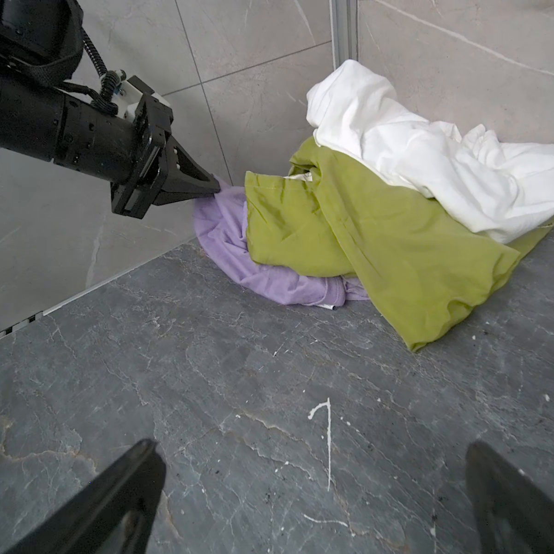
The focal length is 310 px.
For the green cloth at pixel (342, 224) to end up at the white cloth at pixel (496, 183), does it shift right or left?
Right
If you use the white cloth at pixel (496, 183) as a reference, is the lavender cloth at pixel (219, 212) on the left or the right in the photo?
Left
As seen in this image, should the gripper go up or down to move away from the white cloth at pixel (496, 183)?
Down
